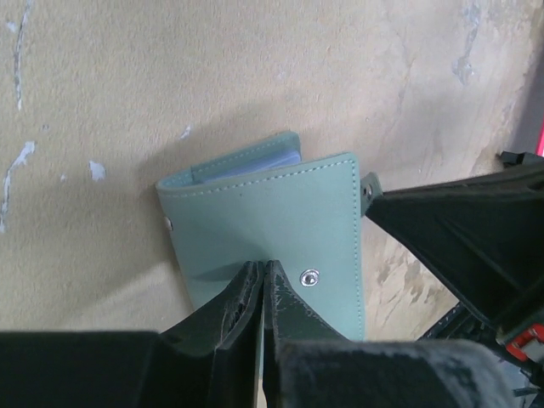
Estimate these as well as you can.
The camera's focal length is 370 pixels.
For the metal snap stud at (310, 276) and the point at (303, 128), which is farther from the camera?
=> point at (303, 128)
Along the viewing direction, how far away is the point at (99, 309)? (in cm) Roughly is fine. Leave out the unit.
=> 14
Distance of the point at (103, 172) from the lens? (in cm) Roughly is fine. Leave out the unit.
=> 13
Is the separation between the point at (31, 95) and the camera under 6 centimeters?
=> no
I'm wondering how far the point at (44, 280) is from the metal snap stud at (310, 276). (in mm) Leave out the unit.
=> 100
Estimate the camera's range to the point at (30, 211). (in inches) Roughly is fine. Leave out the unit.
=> 5
